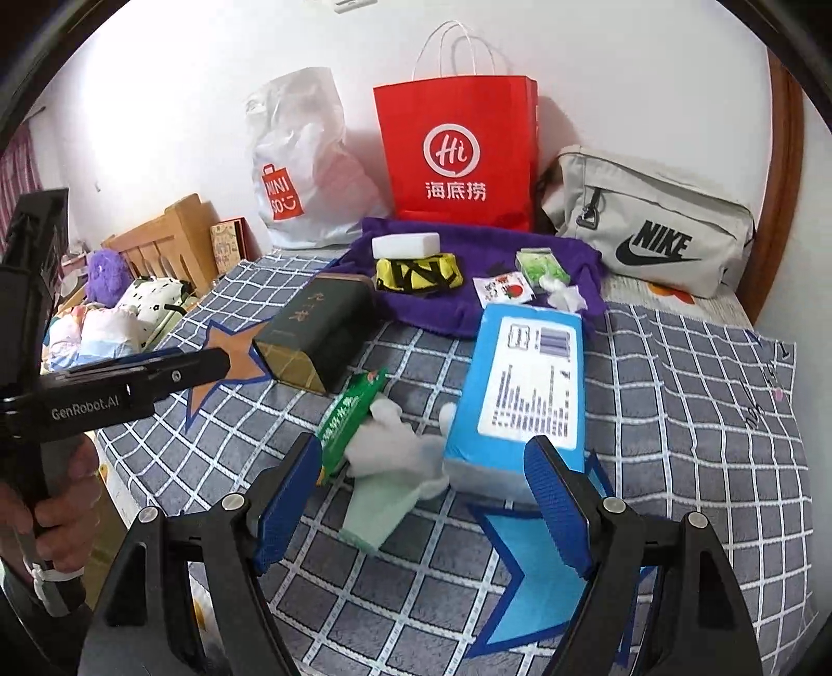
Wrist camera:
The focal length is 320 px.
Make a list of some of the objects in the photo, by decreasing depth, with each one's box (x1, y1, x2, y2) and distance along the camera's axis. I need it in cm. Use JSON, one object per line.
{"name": "purple cloth", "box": [328, 218, 606, 339], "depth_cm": 45.8}
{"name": "white plastic bag", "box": [246, 67, 388, 249], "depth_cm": 43.0}
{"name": "yellow black pouch", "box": [376, 253, 463, 293], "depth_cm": 39.0}
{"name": "red paper bag", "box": [374, 75, 538, 231], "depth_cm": 38.8}
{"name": "green snack packet", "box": [516, 248, 570, 291], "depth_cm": 37.3}
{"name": "small white packet", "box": [473, 271, 534, 309], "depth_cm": 36.0}
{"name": "small white packet", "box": [540, 275, 587, 314], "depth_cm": 29.3}
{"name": "dark green box", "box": [253, 272, 377, 394], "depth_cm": 26.4}
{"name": "green snack packet", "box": [317, 368, 387, 485], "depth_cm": 23.8}
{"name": "blue and white box", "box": [445, 304, 585, 504], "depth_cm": 21.3}
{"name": "crumpled white green cloth", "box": [340, 395, 456, 552], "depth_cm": 20.9}

